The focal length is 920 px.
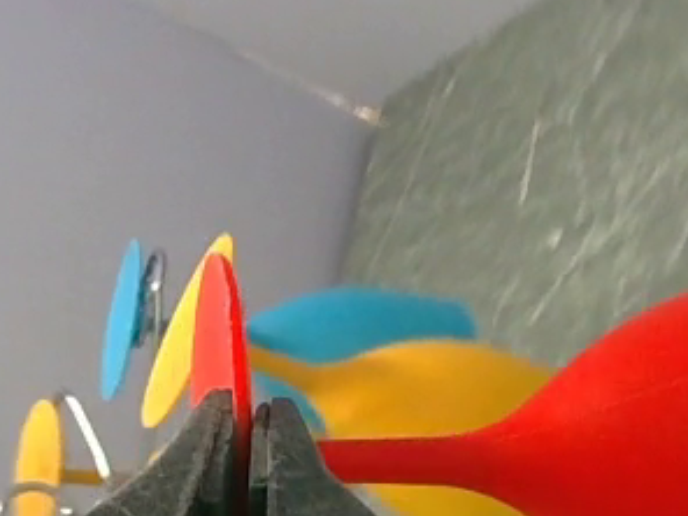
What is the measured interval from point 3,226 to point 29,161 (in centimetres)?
7.2

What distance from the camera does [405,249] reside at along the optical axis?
2.962ft

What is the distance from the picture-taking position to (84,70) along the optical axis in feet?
3.069

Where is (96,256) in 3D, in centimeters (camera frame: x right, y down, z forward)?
(-24.6, -0.1, 89.4)

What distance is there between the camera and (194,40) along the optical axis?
1.016 meters

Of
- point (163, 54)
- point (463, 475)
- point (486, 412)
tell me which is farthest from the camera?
point (163, 54)

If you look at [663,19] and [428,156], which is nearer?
[663,19]

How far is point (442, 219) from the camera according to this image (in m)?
0.868

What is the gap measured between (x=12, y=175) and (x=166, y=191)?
159mm

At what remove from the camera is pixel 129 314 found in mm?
397

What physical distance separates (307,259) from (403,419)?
70.7cm

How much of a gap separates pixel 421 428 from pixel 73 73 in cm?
71.9

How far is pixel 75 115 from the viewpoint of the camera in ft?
3.010

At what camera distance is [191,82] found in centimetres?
100.2

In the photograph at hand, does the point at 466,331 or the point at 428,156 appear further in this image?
the point at 428,156

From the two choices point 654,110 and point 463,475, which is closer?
point 463,475

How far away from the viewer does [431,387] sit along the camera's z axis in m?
0.339

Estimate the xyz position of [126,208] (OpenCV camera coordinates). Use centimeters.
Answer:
(-22.2, -5.0, 92.4)

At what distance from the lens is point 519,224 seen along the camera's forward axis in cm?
76.7

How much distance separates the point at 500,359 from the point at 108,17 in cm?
73.9

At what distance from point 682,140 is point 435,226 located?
0.272 m

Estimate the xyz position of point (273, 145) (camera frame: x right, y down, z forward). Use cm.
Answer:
(-8.2, -12.7, 104.1)

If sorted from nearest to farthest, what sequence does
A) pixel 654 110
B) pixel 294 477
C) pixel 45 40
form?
1. pixel 294 477
2. pixel 654 110
3. pixel 45 40
